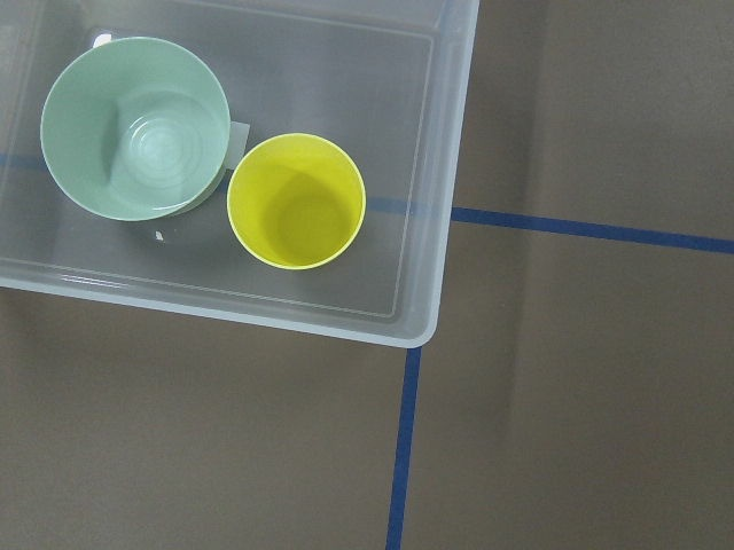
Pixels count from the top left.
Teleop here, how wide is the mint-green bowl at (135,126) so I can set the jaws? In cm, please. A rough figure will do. 12 centimetres.
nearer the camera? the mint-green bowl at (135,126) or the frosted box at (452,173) The frosted box.
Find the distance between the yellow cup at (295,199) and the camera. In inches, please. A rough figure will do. 14 inches.
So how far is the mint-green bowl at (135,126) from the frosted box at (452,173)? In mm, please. 236 millimetres.
